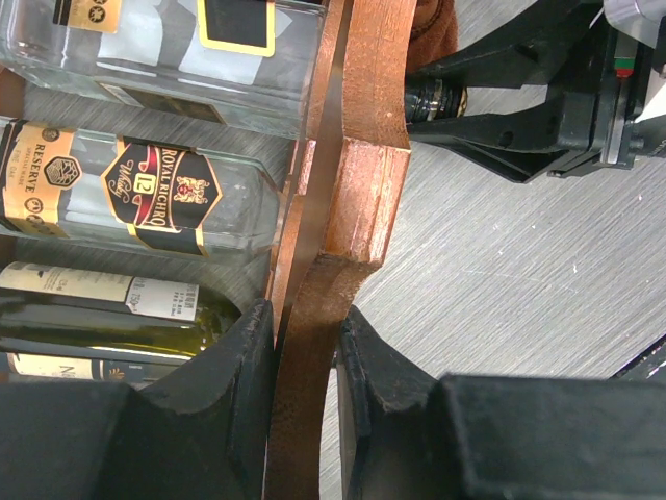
1. Suppose the picture is rotated 270 degrees counterclockwise. Is the brown cloth at (433, 33) then in the bottom or top half?
Bottom
2. Answer false or true: in the wrist camera view, the gripper is to the left of the wine bottle at (31, 179).
False
3. To get the wine bottle at (31, 179) farther from the gripper, should someone slide it right or left in the camera image?
Left
